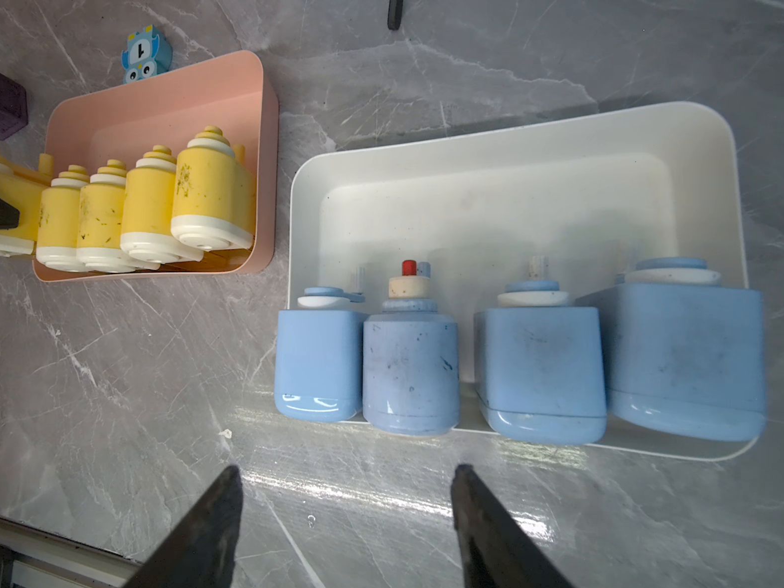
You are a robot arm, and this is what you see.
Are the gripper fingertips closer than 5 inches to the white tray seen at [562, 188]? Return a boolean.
false
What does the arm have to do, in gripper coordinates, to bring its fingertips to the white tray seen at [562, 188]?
right 6.0 inches; up 1.7 inches; forward 7.4 inches
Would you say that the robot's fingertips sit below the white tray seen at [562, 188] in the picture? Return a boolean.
true
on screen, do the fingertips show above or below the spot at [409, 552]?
above
